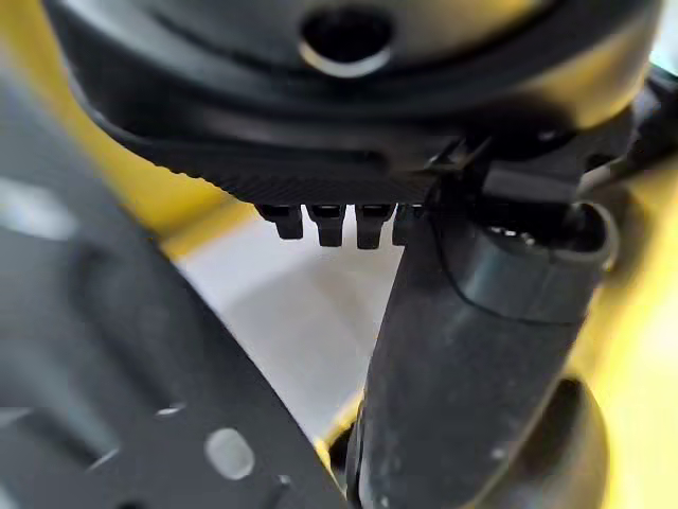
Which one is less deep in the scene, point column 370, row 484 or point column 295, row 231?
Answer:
Going with point column 370, row 484.
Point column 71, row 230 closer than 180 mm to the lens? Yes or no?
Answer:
Yes
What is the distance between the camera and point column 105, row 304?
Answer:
Maybe 82 mm.
